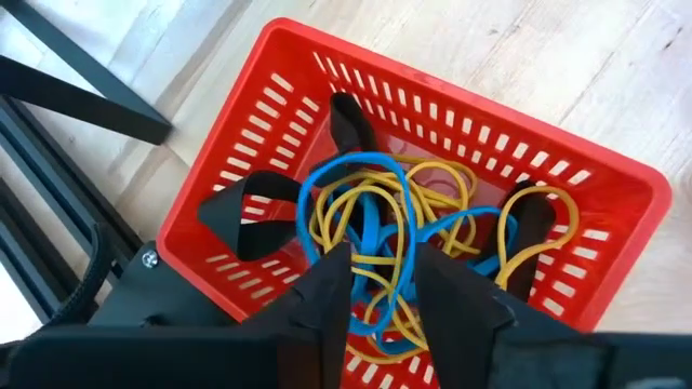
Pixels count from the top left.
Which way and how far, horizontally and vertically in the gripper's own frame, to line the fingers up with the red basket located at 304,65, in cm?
3.1 centimeters to the left / 5.8 centimeters up
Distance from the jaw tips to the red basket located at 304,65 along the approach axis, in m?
approximately 0.075 meters
